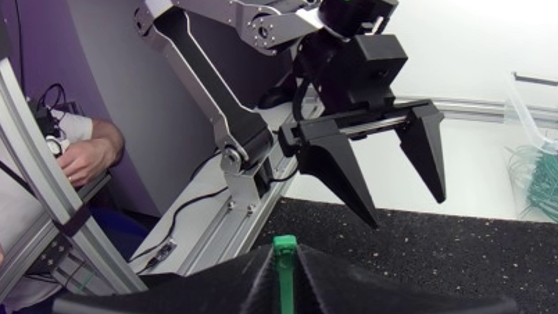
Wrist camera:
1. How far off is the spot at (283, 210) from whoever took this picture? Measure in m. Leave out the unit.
0.544
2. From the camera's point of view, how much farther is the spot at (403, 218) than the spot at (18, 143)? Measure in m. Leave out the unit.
0.280
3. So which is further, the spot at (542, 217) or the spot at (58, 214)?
spot at (542, 217)
